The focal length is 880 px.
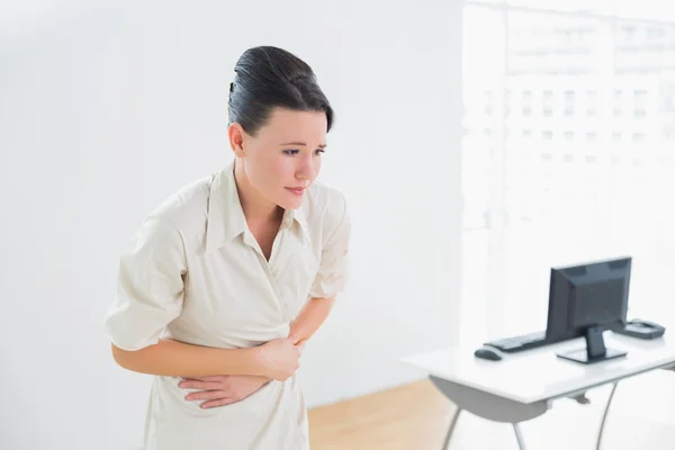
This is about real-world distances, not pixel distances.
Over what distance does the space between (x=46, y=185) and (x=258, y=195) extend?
92.6 inches

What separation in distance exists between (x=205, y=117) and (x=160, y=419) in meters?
2.69

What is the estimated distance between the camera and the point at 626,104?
648 cm

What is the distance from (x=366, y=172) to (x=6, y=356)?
84.3 inches

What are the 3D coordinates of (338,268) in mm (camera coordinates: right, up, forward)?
(1, -93, 1881)

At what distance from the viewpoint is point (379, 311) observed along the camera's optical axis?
507 cm

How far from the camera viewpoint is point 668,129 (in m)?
6.77

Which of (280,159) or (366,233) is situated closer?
(280,159)

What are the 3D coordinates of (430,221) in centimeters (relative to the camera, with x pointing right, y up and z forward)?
(56, 2, 525)

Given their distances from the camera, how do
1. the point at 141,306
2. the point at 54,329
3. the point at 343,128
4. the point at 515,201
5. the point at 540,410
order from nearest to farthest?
the point at 141,306 → the point at 540,410 → the point at 54,329 → the point at 343,128 → the point at 515,201

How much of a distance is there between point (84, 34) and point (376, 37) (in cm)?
172

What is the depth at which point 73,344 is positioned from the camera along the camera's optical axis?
3.83m

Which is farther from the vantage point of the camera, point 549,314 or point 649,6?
point 649,6

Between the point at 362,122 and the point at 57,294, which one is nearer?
the point at 57,294

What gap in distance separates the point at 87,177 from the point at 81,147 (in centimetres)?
13

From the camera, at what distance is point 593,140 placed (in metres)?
6.36

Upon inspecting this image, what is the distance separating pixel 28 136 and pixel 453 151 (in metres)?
2.59

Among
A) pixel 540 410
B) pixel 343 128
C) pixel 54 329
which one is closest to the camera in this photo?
pixel 540 410

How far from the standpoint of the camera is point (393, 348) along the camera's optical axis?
5.18 meters

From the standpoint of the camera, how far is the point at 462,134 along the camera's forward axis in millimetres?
5344

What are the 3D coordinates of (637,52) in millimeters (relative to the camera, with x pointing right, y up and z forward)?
(2235, 1287, 6535)

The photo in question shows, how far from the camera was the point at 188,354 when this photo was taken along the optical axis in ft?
5.13

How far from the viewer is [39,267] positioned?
372cm
